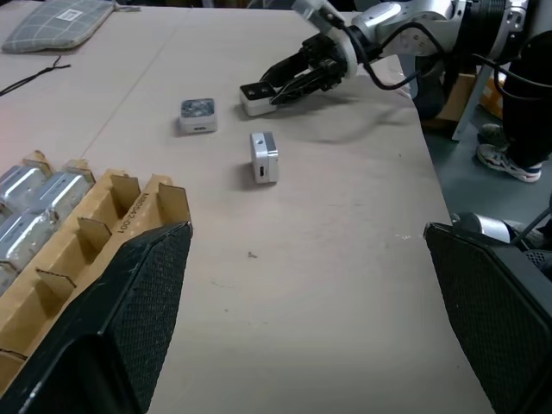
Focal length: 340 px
the surface at column 24, row 302 distance from viewpoint - 20.9 centimeters
depth gap the surface at column 405, row 230 vs the surface at column 310, row 322 - 5.9 centimeters
the surface at column 225, row 206 observed depth - 32.2 centimeters
dist the surface at column 243, row 266 to the surface at column 225, row 206 - 6.9 centimeters
closer to camera (the surface at column 243, row 266 vs the surface at column 373, row 202) - The surface at column 243, row 266
camera-to-surface at column 21, row 297 distance - 21.0 centimeters
